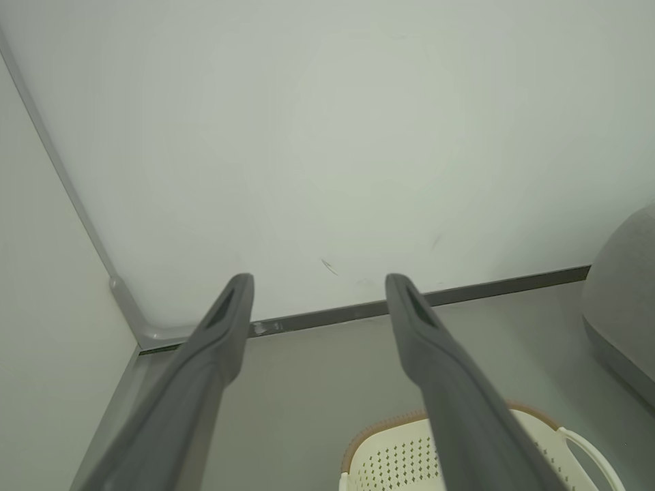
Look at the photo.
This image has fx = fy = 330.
Prompt: distance camera the surface at (226, 224)
a. 442 millimetres b. 796 millimetres c. 1433 millimetres
Response: b.

Prompt: How far back from the lens is the surface at (565, 262)?
a. 927 millimetres b. 618 millimetres c. 412 millimetres d. 1392 millimetres
Response: a.

Prompt: Work out how far the surface at (467, 50) is from the camera's viewpoint.
a. 2106 millimetres b. 668 millimetres c. 1186 millimetres
Response: b.

